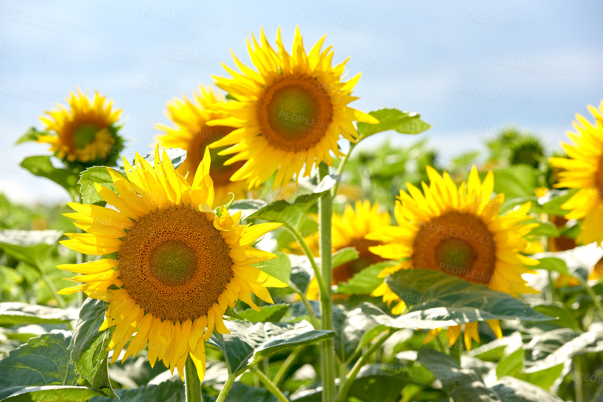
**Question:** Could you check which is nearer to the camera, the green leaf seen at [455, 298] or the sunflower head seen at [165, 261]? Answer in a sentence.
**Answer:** The sunflower head is closer.

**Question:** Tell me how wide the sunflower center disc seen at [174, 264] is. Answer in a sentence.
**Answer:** That'd be about 115 mm.

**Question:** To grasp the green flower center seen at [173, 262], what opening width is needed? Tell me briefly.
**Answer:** 48 mm or so.

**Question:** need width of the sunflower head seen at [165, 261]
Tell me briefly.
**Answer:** Something like 231 mm.

